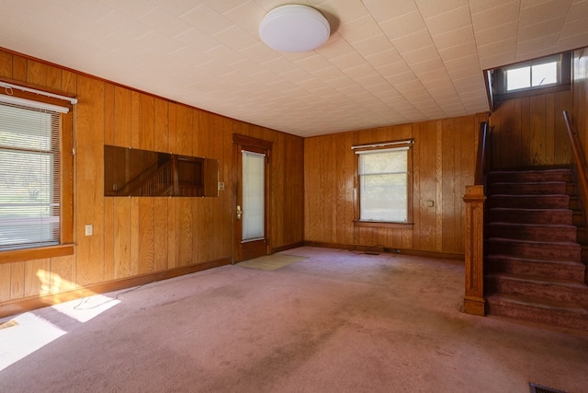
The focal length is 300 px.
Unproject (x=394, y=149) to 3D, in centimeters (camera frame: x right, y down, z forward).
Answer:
(201, -94, 592)

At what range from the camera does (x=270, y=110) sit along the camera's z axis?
16.0ft

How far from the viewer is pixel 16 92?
292cm

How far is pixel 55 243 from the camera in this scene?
3.21 metres

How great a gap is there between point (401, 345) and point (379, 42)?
263 centimetres

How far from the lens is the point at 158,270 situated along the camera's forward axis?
4.14 m

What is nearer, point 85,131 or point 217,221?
point 85,131

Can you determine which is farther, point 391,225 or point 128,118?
point 391,225

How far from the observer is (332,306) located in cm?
312

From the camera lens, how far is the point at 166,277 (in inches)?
166

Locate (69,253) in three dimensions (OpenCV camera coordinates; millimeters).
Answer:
(-2493, 632, 3287)

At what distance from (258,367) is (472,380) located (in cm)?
137

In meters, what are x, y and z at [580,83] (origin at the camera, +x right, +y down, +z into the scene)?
(3.66, -1.45, 3.79)

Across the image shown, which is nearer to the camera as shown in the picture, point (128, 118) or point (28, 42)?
point (28, 42)

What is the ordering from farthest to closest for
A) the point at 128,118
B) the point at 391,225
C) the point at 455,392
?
the point at 391,225 > the point at 128,118 > the point at 455,392

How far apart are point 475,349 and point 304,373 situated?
1.34 metres

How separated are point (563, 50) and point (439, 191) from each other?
293 cm

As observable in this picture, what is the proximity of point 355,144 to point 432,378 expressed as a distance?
5022 millimetres

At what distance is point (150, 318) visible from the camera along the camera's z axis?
2.82 meters

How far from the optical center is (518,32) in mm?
2588

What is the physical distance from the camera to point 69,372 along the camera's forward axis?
1.96 m

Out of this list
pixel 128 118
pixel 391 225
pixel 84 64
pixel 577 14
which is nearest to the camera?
pixel 577 14

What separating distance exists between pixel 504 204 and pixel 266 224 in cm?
396
